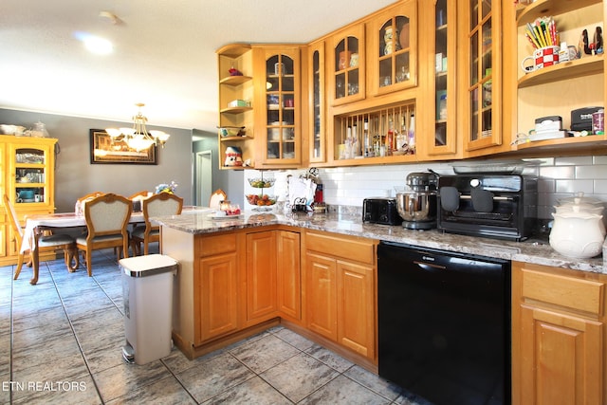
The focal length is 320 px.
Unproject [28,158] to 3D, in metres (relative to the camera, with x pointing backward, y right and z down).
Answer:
(-4.63, -3.99, -0.63)

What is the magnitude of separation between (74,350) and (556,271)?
279 cm

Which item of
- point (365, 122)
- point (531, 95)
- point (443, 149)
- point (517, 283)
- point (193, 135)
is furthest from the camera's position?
point (193, 135)

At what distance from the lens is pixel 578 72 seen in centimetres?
135

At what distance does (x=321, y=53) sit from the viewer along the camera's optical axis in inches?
102

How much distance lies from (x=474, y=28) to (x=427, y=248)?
3.96 feet

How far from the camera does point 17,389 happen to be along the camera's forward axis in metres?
1.75

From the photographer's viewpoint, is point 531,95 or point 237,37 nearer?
point 531,95

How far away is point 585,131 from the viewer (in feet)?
4.12

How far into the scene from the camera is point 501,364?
1.33 meters

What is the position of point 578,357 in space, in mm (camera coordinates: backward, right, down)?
(-1168, 1008, 567)

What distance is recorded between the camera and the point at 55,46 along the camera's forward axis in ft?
8.78

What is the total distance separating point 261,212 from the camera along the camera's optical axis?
2.92 meters

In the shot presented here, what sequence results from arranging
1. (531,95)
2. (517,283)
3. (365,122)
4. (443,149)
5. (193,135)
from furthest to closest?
1. (193,135)
2. (365,122)
3. (443,149)
4. (531,95)
5. (517,283)

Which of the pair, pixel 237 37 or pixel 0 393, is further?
pixel 237 37

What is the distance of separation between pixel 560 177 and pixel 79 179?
20.7 ft

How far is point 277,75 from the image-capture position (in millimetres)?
2795

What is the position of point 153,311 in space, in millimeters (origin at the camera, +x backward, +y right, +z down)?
(-2027, -958, 695)

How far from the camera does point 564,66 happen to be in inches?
50.1

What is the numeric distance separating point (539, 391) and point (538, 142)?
3.30 feet

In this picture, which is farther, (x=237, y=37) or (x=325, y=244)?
(x=237, y=37)

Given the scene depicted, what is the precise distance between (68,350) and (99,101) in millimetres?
3535

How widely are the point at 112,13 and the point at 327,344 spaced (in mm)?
2691
